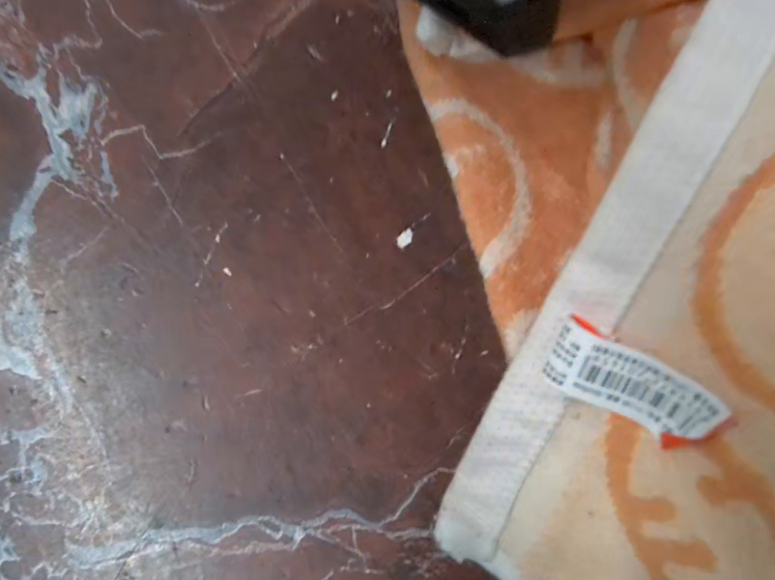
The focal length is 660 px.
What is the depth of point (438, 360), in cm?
17.5
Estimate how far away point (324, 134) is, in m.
0.184
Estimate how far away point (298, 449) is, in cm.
17.0
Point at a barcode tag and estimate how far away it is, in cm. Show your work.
Location: (638, 383)
Opposite edges: (552, 344), (711, 433)
Apparent size = √((711 − 552)² + (433 − 344)²) = 182 px
True size ≈ 3.4 cm
Distance from the camera = focal length × true size ÷ apparent size = 660 × 3.4 ÷ 182 = 12.3 cm
